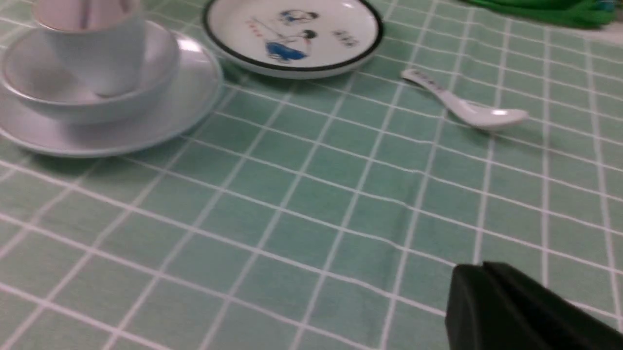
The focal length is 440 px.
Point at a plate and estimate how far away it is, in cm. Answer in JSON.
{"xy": [295, 39], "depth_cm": 47.5}
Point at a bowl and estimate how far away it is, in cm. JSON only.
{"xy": [37, 81], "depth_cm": 35.6}
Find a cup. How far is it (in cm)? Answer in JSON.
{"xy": [102, 56], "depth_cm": 32.3}
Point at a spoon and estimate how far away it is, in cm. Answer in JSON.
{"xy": [489, 119], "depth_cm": 39.7}
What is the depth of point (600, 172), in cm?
39.5
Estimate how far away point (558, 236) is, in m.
0.341
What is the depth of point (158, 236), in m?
0.299
